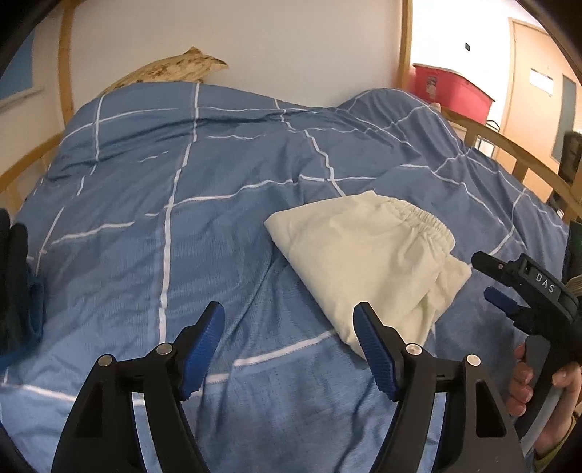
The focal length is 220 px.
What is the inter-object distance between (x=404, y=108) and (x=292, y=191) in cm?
77.0

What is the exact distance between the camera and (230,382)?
0.528ft

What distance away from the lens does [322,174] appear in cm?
42.0

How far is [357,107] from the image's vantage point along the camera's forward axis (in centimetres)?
83.7

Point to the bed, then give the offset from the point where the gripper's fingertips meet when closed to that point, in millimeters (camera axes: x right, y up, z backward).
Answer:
[182, 218], offset (-158, 77, -175)

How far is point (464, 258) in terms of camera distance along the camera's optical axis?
0.869 feet

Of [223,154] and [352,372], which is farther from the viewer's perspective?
[223,154]

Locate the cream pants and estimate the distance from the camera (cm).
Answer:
[368, 262], 25.0 cm

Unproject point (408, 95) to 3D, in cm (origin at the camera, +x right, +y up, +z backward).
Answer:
(55.5, 69.8, -74.2)

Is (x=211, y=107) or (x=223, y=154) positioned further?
(x=211, y=107)

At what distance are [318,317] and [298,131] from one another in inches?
21.49

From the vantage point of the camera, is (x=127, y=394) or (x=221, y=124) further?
(x=221, y=124)

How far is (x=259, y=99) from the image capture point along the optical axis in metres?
0.727

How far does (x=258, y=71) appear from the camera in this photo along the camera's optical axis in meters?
0.800

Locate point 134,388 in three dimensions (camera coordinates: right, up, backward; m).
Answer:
(-0.057, -0.052, -0.055)

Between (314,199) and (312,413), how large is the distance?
306mm

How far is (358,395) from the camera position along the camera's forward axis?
0.156 metres

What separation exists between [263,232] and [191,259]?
0.104 m

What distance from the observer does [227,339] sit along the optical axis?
7.53 inches
